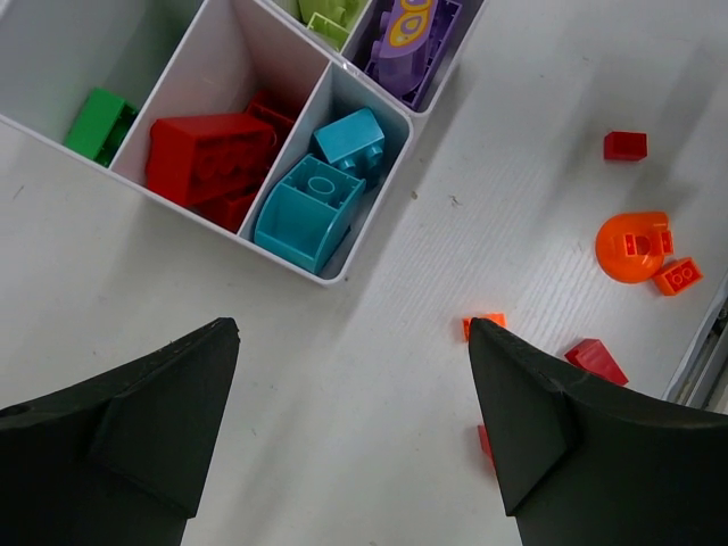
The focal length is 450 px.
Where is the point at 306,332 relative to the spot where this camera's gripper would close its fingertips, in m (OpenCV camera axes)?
(-0.032, 0.017, 0.129)

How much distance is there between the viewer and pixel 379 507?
0.27 meters

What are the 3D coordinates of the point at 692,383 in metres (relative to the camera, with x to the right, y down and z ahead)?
(0.212, 0.068, 0.288)

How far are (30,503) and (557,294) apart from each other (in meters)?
0.28

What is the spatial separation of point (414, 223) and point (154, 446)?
0.22m

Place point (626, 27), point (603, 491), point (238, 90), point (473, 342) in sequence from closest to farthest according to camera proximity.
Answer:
point (603, 491)
point (473, 342)
point (238, 90)
point (626, 27)

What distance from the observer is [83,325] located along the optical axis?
0.893ft

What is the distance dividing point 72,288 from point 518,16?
345 millimetres

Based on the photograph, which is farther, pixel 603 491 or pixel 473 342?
pixel 473 342

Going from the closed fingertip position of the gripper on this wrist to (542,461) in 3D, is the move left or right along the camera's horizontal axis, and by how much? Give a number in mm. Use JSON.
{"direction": "right", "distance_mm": 40}

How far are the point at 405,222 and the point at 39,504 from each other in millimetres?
247

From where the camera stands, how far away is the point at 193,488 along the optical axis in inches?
4.44

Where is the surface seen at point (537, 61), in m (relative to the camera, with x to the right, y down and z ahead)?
(0.117, -0.149, 0.303)

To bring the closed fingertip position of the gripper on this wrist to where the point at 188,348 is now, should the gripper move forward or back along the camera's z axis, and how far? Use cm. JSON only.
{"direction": "back", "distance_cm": 3.6}

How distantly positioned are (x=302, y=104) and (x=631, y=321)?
0.816 feet

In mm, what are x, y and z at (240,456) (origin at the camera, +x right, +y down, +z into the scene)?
(-77, 108, 270)

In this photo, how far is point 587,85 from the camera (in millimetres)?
303

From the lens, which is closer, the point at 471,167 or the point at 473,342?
the point at 473,342

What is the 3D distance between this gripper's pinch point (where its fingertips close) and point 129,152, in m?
0.11

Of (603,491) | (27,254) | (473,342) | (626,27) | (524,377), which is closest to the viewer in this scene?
(603,491)

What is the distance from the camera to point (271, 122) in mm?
245

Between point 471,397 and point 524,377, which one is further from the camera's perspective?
point 471,397

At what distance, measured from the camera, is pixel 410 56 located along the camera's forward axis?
0.20 metres

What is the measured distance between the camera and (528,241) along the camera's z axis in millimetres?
291

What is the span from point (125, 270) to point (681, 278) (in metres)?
0.36

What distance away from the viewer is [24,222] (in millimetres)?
276

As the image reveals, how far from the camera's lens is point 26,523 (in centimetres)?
6.2
